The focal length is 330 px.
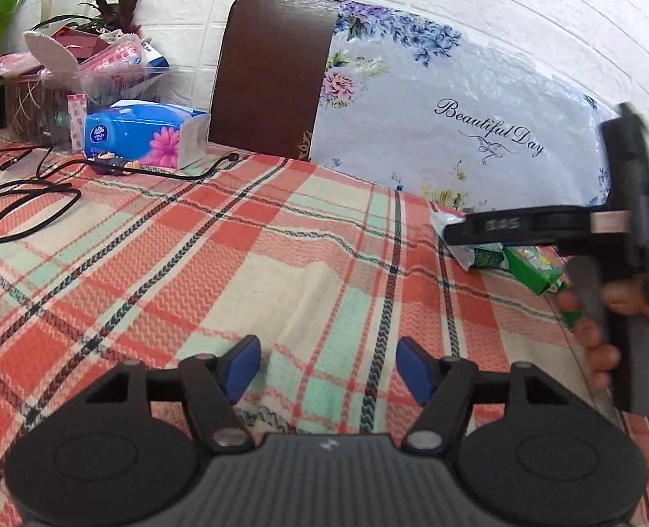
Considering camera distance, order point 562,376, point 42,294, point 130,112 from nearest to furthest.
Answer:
point 42,294 < point 562,376 < point 130,112

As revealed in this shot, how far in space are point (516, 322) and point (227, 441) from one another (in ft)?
0.776

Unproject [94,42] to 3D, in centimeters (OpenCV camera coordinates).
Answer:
(-30.8, -29.7, 28.2)

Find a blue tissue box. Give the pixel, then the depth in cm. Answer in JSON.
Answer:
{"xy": [145, 135], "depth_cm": 29.2}

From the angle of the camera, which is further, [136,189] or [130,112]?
[130,112]

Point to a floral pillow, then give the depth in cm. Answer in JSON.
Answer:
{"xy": [445, 114], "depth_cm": 38.3}

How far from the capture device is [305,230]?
0.264 metres

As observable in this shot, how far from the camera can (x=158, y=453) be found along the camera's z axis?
51 millimetres

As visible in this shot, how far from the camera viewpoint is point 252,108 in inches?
17.01

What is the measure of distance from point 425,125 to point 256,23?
281 millimetres

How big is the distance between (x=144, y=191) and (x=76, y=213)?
0.069 m

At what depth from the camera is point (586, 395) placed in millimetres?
164

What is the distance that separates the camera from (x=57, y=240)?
18.2 cm

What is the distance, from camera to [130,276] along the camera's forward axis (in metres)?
0.175

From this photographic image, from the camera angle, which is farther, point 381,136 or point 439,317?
point 381,136

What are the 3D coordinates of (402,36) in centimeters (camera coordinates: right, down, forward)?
(10.0, -29.5, 34.6)

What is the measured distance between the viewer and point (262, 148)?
458mm

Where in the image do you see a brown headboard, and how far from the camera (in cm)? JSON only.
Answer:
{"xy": [269, 71], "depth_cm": 40.2}

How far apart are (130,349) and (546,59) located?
0.566m

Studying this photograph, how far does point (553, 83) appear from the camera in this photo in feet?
1.064
